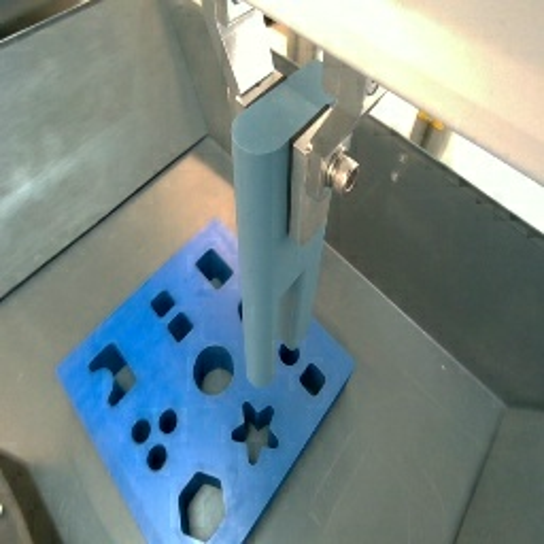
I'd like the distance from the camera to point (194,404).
Approximately 13.2 in.

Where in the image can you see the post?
(273,234)

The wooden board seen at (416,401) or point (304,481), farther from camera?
The camera can't see the wooden board from here.

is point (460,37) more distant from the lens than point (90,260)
nope

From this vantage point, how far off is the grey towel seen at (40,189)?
This photo doesn't show any grey towel.

